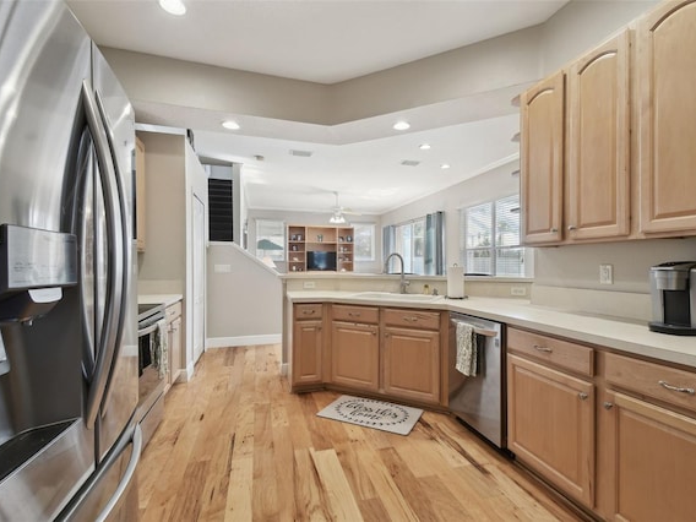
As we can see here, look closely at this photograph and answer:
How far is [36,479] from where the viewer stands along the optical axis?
24.9 inches

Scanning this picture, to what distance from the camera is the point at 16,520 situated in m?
0.58

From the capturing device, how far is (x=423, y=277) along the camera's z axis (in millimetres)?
3403

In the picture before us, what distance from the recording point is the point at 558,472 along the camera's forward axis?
5.50 ft

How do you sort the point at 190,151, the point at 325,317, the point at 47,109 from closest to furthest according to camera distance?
the point at 47,109 < the point at 325,317 < the point at 190,151

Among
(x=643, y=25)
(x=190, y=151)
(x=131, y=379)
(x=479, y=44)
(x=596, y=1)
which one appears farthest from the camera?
(x=190, y=151)

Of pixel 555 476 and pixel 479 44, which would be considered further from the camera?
pixel 479 44

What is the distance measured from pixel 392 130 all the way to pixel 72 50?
2751 mm

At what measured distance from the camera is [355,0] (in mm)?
2064

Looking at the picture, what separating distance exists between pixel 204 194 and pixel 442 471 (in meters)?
4.25

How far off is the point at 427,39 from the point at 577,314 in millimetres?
2111

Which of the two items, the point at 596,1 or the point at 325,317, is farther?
the point at 325,317

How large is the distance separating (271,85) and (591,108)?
7.69 ft

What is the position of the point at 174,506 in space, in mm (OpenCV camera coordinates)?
(-866, 1235, 1775)

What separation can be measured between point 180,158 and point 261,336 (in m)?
2.68

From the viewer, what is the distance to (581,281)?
2213 mm

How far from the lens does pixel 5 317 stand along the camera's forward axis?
585mm

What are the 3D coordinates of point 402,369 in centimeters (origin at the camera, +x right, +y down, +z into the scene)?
(46, 90, 285)

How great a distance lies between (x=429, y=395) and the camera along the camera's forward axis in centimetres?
274

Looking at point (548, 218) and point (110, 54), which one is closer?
point (548, 218)

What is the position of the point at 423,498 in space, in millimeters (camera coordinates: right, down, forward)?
(397, 1235, 1785)

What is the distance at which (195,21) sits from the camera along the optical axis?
229 cm

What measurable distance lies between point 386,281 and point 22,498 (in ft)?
10.5
